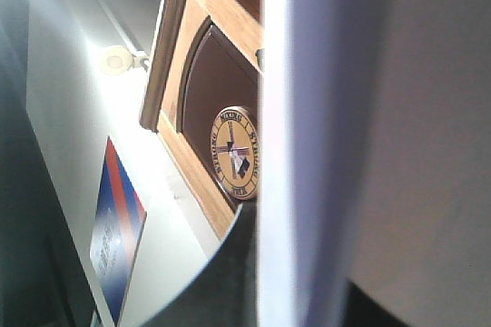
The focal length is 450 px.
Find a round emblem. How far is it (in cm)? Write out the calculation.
Pixel: (233, 133)
Opposite edges: (234, 107), (234, 197)
Size in pixels = 197 − 107 = 90 px
True size ≈ 16.5 cm
Depth = focal length × true size / size in pixels = 450 × 16.5 / 90 = 82.5 cm
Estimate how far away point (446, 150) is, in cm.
36.2
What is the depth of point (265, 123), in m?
0.08
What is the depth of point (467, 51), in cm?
33.9
